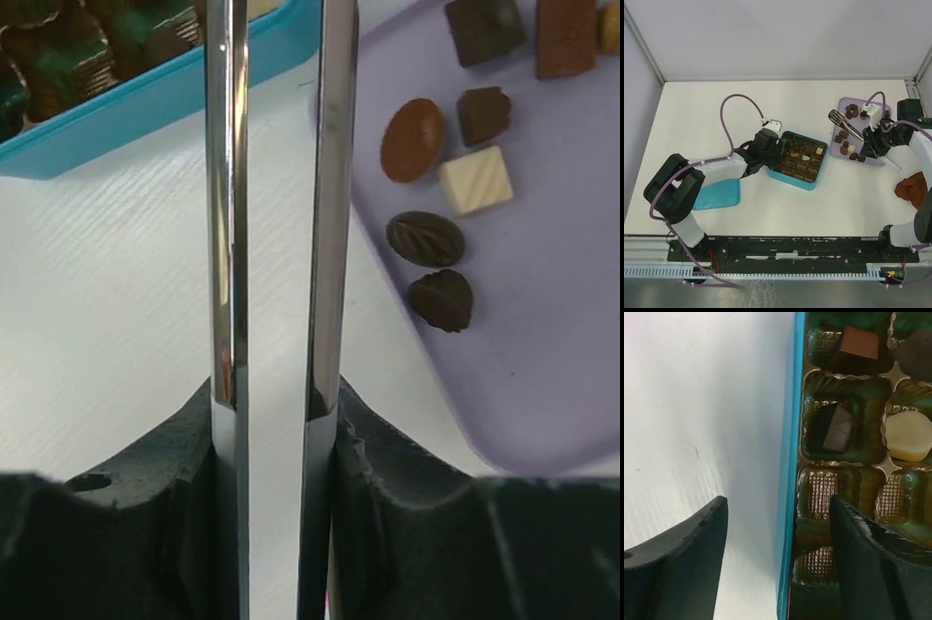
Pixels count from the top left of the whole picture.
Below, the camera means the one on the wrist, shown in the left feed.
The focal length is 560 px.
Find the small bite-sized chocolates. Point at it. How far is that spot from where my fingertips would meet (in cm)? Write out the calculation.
Where the fingertips would meet: pixel (273, 375), depth ~ 15.0 cm
Small bite-sized chocolates: pixel (474, 179), depth ~ 23.8 cm
Ahead = object depth - fingertip depth = 23.8 - 15.0 = 8.8 cm
Right of the fingertips ~ 8.5 cm
Down from the fingertips ~ -7.3 cm
Total distance = sqrt(ahead**2 + right**2 + down**2) = sqrt(8.8**2 + 8.5**2 + (-7.3)**2) = 14.2 cm
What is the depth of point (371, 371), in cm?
27.7
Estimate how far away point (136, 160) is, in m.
0.28
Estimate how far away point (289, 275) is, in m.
0.28
